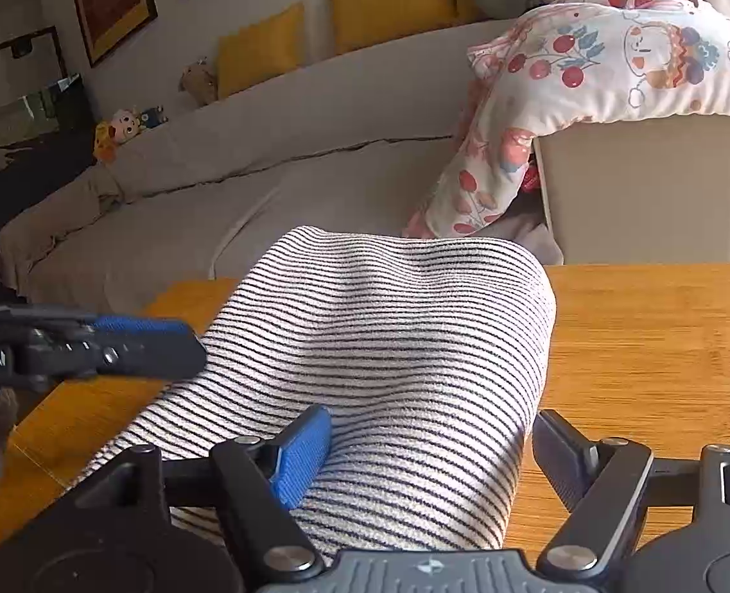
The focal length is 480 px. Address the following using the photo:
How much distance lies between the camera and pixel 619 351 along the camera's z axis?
22.4cm

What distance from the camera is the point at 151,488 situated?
0.244ft

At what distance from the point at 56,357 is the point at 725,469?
0.182 meters

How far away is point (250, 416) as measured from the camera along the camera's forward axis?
0.505 ft

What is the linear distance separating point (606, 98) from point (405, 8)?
1017 millimetres

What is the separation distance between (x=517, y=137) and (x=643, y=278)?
21.1 cm

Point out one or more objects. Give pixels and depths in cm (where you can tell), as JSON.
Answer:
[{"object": "floral blanket", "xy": [648, 58], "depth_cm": 35.0}, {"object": "wooden table", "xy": [681, 352], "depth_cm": 20.5}, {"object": "black-and-white striped garment", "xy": [411, 334]}, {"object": "beige sofa", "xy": [296, 180], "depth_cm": 104.6}]

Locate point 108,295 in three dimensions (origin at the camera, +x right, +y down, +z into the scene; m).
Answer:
(-0.717, -0.006, 1.195)

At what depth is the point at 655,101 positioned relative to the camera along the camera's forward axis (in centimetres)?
35.8

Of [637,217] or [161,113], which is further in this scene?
[161,113]

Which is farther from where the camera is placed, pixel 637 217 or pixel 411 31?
pixel 411 31

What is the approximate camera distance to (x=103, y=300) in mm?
1251

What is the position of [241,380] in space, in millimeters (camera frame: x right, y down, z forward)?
(-44, 29, 164)

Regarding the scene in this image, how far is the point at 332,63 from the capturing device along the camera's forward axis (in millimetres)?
1283

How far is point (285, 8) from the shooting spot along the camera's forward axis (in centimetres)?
143.9

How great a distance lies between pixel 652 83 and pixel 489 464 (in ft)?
1.342

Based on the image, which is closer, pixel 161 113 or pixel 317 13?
pixel 317 13

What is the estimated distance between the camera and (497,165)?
0.471 m
